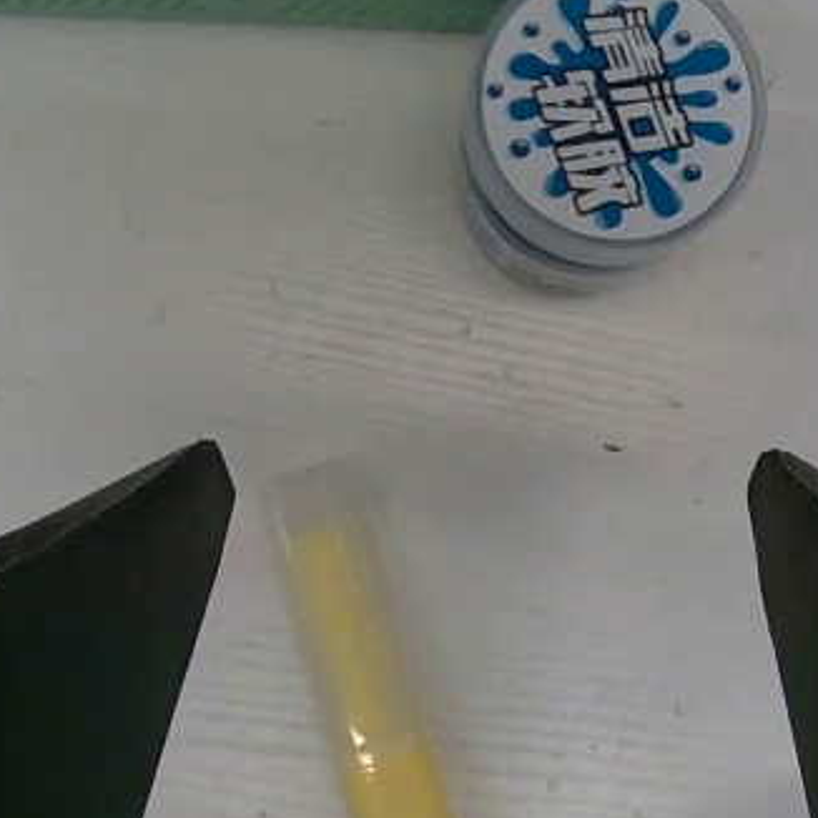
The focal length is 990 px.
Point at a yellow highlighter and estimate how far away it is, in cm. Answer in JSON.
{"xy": [370, 713], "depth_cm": 24.5}
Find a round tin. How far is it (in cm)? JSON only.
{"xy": [616, 121], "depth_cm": 19.8}
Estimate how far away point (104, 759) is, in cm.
11.0
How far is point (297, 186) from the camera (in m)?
0.262
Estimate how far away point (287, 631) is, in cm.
25.8
